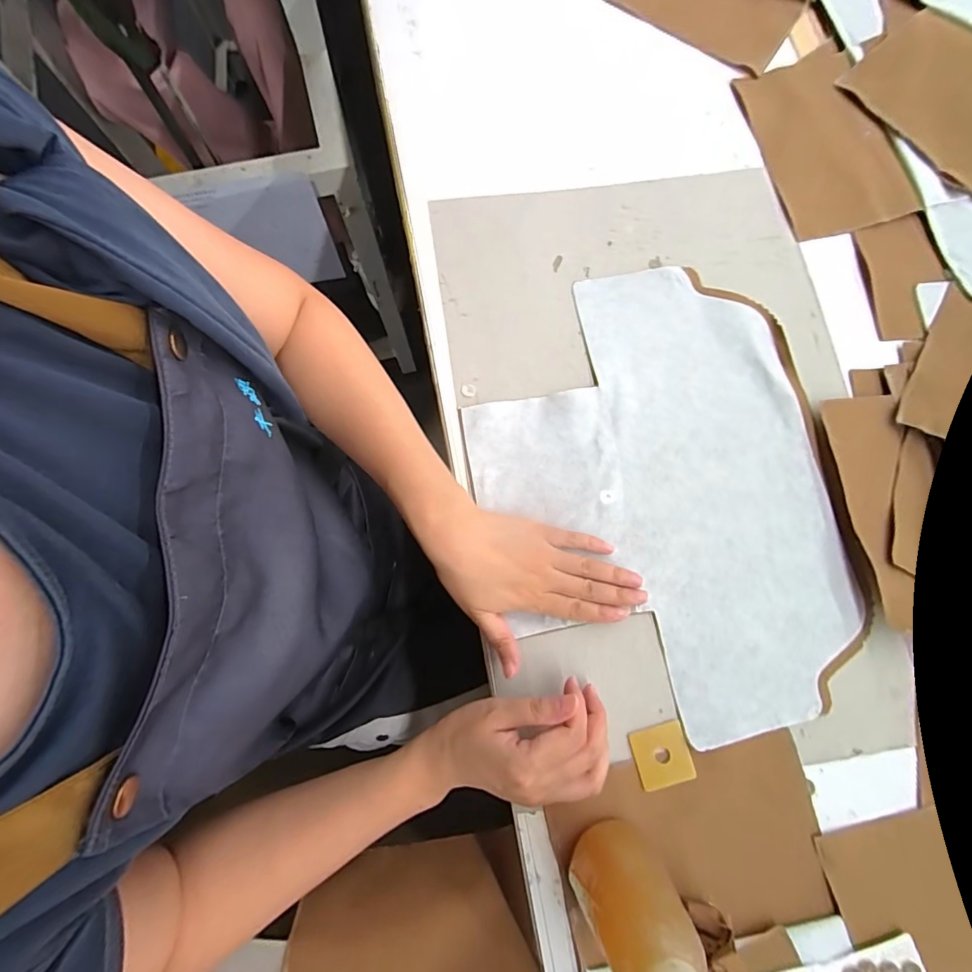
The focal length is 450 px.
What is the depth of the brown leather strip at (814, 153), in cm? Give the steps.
Endpoints: (795, 62), (865, 228)
Physical size ≈ 19.0 cm
Apparent size = √((865 − 795)² + (228 − 62)²) = 180 px
Depth = focal length × physical size / apparent size = 450 × 19.0 / 180 = 47.5 cm
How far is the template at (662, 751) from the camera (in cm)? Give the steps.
Endpoints: (652, 725), (672, 787)
Physical size ≈ 5.1 cm
Apparent size = √((672 − 652)² + (787 − 725)²) = 65 px
Depth = focal length × physical size / apparent size = 450 × 5.1 / 65 = 35.3 cm
